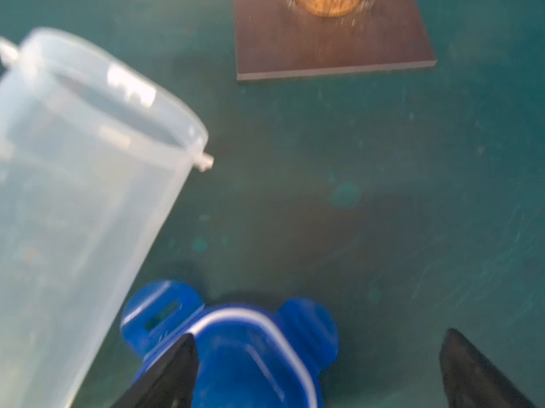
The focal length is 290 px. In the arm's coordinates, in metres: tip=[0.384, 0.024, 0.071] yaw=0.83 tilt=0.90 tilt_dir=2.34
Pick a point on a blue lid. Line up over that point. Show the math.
Blue lid: at (264, 354)
Where the gripper would land: (305, 345)
Error right in the image ≈ -0.020 m
Error up in the image ≈ -0.003 m
Image right, in the arm's axes = (cos(yaw), sin(yaw)) = (cos(0.83), sin(0.83)) = (0.675, 0.738)
Image up, in the arm's axes = (-sin(yaw), cos(yaw)) = (-0.738, 0.675)
Move = error right × image right + error up × image up = -0.020 × (0.675, 0.738) + (-0.003) × (-0.738, 0.675) = (-0.011, -0.017) m
New position = tip + move = (0.384, 0.024) + (-0.011, -0.017) = (0.373, 0.007) m
Distance to move = √((-0.011)² + (-0.017)²) = 0.02025 m
Lined up to begin with (within 0.02 m)? 0.02025 ≥ 0.02, so no
